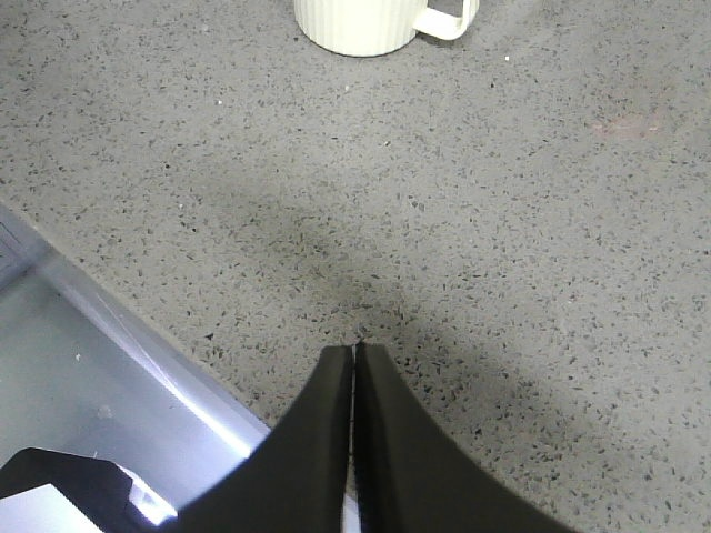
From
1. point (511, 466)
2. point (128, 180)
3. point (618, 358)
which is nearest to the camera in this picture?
point (511, 466)

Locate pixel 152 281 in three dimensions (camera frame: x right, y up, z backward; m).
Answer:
(-0.086, -0.012, -0.238)

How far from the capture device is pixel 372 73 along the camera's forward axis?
11.91 inches

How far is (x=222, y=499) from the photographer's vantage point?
0.203 ft

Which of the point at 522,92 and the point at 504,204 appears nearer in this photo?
the point at 504,204

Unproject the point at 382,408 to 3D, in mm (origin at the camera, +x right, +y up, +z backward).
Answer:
(5, -24, -86)

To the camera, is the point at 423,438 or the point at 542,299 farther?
the point at 542,299

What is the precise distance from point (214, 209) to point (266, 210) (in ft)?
0.078

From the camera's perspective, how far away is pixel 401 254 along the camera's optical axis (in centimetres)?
24.8

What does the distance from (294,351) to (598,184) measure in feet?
0.557

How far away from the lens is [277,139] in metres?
0.277

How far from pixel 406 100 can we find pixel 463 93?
0.107 ft

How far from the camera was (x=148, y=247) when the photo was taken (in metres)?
0.246

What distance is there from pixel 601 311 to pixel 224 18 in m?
0.253

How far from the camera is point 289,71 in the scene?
0.981 ft

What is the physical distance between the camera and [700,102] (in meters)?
0.304

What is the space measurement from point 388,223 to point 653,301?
0.398ft

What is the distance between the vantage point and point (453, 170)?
27.3 cm

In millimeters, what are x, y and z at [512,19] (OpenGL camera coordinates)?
(96, 141, -331)

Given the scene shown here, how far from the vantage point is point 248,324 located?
229 millimetres

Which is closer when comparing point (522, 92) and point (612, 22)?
point (522, 92)

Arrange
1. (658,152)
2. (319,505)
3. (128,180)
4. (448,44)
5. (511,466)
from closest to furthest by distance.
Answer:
(319,505), (511,466), (128,180), (658,152), (448,44)

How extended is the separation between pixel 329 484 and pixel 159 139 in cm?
24.3
